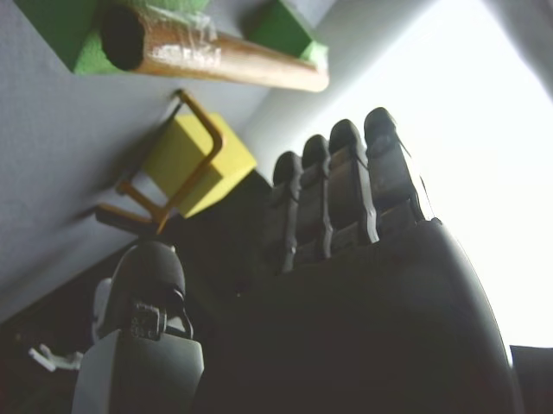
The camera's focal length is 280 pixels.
Distance from camera to pixel (x=32, y=209): does it exceed 50 cm?
(A) No
(B) Yes
Answer: A
Distance from camera to pixel (x=214, y=169): does it exceed 64 cm?
(A) No
(B) Yes
Answer: A
Distance from camera to pixel (x=7, y=256): does it exceed 20 cm?
(A) No
(B) Yes
Answer: B
Distance from camera to pixel (x=376, y=71): does it exceed 92 cm?
(A) Yes
(B) No
Answer: B
Distance from camera to pixel (x=430, y=49): does it exceed 60 cm?
(A) Yes
(B) No
Answer: B
